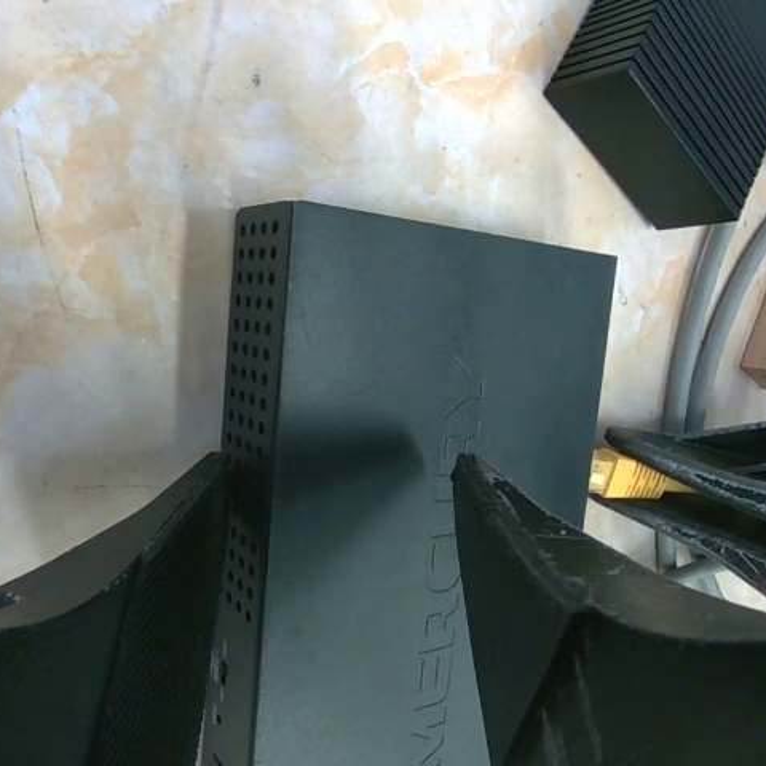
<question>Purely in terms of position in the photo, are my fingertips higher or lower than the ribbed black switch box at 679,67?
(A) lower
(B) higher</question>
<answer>A</answer>
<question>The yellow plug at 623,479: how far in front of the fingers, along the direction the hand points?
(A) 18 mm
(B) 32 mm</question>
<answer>B</answer>
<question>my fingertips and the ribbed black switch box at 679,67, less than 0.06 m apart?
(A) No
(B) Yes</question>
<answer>A</answer>
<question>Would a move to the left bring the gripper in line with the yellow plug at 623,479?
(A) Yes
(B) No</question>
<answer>B</answer>
